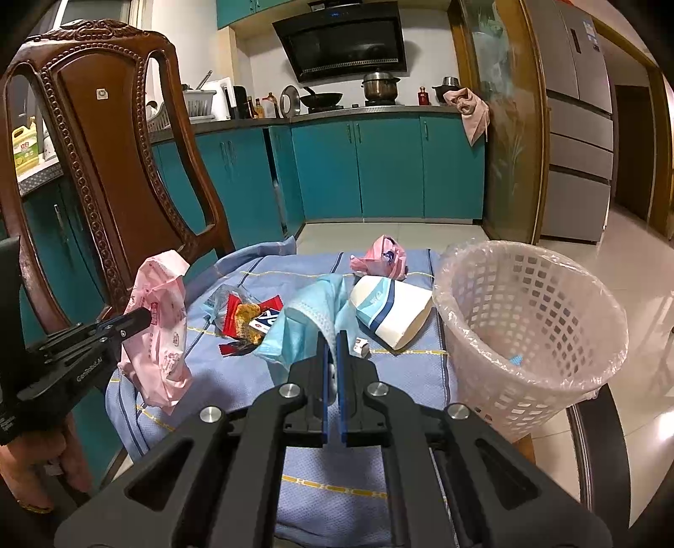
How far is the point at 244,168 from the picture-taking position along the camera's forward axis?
3.621 feet

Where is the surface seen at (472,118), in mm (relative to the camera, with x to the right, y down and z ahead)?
(804, -902, 1150)

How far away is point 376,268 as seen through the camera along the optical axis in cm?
35.9

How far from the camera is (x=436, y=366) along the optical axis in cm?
23.7

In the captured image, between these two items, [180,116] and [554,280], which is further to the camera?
[180,116]

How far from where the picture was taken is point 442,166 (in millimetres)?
1417

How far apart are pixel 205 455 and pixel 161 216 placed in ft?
1.356

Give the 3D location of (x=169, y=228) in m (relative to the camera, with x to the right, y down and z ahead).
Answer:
(-0.272, -0.075, 0.365)

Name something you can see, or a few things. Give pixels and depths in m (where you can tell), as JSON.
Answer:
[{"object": "light blue face mask", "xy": [303, 320], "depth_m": 0.127}, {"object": "crumpled pink wrapper", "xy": [381, 257], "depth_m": 0.353}, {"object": "carved wooden chair", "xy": [110, 160]}, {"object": "white mesh trash basket", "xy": [526, 332]}]

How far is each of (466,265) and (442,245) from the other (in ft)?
3.797

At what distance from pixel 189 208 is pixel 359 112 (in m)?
1.155

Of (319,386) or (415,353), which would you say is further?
(415,353)

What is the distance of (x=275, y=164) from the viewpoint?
132.0cm

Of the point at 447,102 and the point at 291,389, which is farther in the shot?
the point at 447,102

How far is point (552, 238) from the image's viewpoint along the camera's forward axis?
127.6cm

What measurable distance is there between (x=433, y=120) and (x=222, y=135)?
1.175 metres

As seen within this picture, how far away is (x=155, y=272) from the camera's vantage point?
182 mm

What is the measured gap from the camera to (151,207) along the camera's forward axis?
1.081ft
